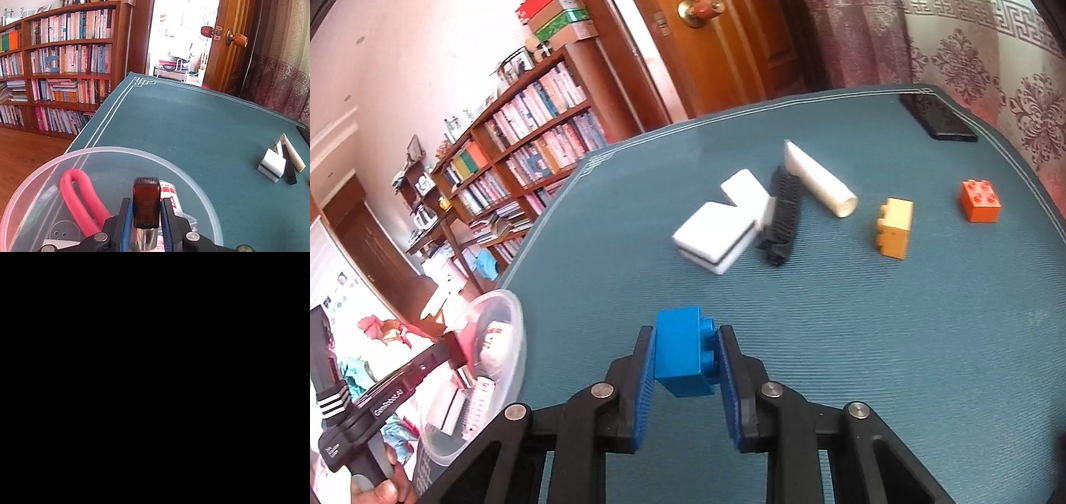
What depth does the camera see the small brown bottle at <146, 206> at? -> 10.3 cm
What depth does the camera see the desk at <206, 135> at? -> 33.8 cm
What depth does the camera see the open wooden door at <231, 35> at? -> 54.2 cm
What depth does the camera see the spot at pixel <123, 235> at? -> 7.2 cm
